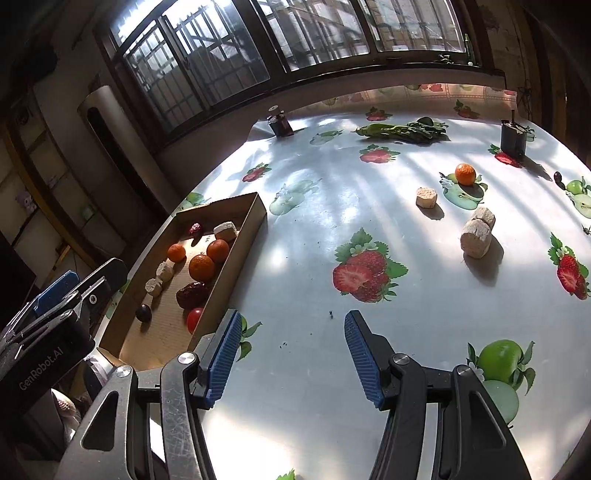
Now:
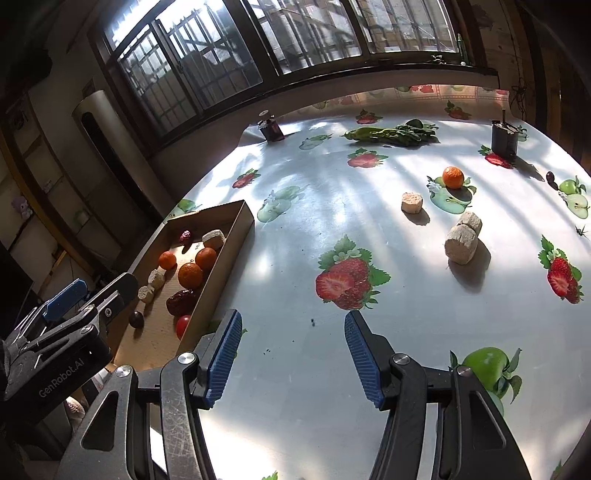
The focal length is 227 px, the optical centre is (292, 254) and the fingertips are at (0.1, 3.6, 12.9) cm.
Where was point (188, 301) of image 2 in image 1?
[200, 294]
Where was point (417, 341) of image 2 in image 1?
[436, 334]
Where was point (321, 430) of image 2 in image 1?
[340, 425]
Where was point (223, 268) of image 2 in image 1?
[236, 260]
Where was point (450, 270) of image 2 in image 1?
[465, 263]
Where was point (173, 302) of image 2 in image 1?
[183, 295]
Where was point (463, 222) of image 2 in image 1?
[478, 217]
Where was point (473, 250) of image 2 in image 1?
[488, 245]
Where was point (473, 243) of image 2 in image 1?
[488, 238]
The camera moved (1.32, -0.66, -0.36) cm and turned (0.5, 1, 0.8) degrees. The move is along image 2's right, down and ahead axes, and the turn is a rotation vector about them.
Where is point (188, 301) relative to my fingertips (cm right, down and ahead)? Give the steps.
Same point in image 1: (200, 294)
Lens distortion: small
With the camera's turn undone = (200, 294) rotated by (-0.5, -1, -0.8) degrees = (196, 298)
Parallax in x = 196 - 188 = 8 px, too small to triangulate
Estimated depth ~ 25.8 cm
Right of the camera ~ -12.9 cm
Down from the camera ~ 5.8 cm
Offset = (right, down, depth) - fingertips = (-12.9, 5.8, 25.8) - (0.1, 3.6, 12.9) = (-13.0, 2.2, 12.9) cm
Would the fingertips close on that exact spot? no
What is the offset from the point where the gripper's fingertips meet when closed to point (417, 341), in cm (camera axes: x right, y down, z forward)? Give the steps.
Same point in image 1: (436, 334)
Lens distortion: too large to triangulate
Estimated depth ~ 15.3 cm
Right of the camera ~ 10.1 cm
Down from the camera ~ 7.0 cm
Offset = (right, down, depth) - fingertips = (10.1, 7.0, 15.3) - (0.1, 3.6, 12.9) = (10.0, 3.4, 2.4) cm
Would the fingertips close on that exact spot? no
